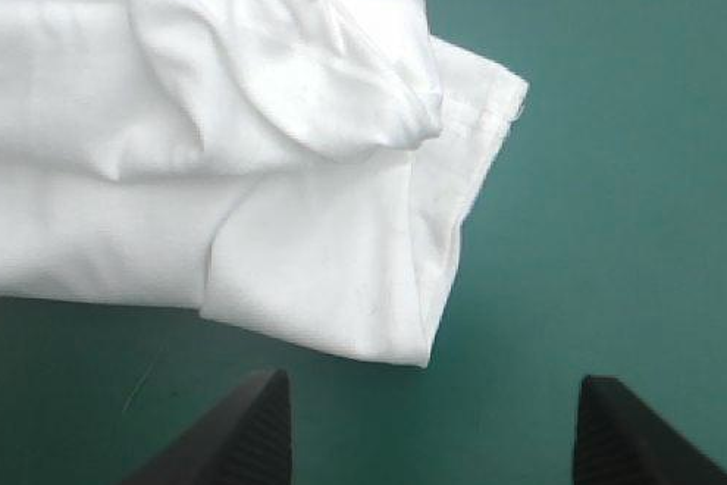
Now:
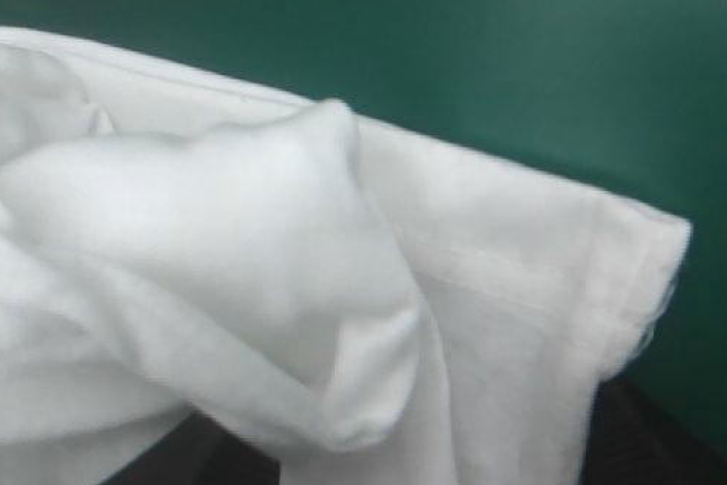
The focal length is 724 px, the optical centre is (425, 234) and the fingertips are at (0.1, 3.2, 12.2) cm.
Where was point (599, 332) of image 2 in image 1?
[494, 126]
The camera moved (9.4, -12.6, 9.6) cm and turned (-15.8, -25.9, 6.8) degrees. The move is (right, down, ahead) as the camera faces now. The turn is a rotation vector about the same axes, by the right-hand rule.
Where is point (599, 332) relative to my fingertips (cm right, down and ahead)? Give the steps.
In image 1: (494, 126)
Lens distortion: small
Without the rotation = (494, 126) rotated by (15.8, 25.9, -6.8) degrees = (861, -168)
Parallax in y = -168 - 332 = -500 px
Pixels from centre = -168 - 234 = -402 px
Depth = (focal length * move down - pixels from centre * move ahead) / parallax = (724 * (-12.6) - (-402) * 9.6) / (-500) = (-9122.4 - (-3859.2)) / (-500) = -5263.2 / (-500) = 10.5 cm
Right of the camera = (x - centre x) * depth / focal length = (599 - 425) * 10.5 / 724 = 2.5 cm
Down from the camera = (y - centre y) * depth / focal length = (332 - 234) * 10.5 / 724 = 1.4 cm
Offset = (right, down, depth) - fingertips = (2.5, 1.4, 10.5) - (0.1, 3.2, 12.2) = (2.4, -1.8, -1.7) cm
Between the fingers? no
